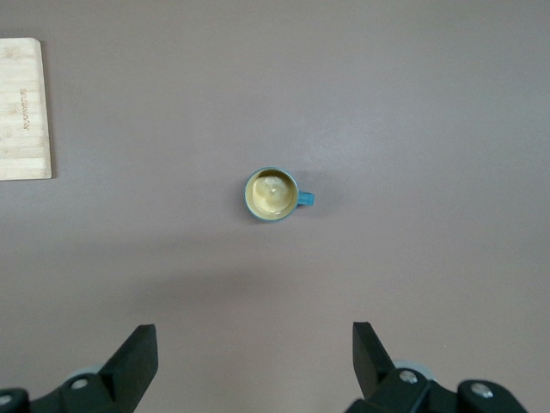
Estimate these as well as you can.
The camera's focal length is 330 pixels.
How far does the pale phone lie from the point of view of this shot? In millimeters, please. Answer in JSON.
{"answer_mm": null}
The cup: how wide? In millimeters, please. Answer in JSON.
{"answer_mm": 92}
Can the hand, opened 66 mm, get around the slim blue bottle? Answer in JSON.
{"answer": null}
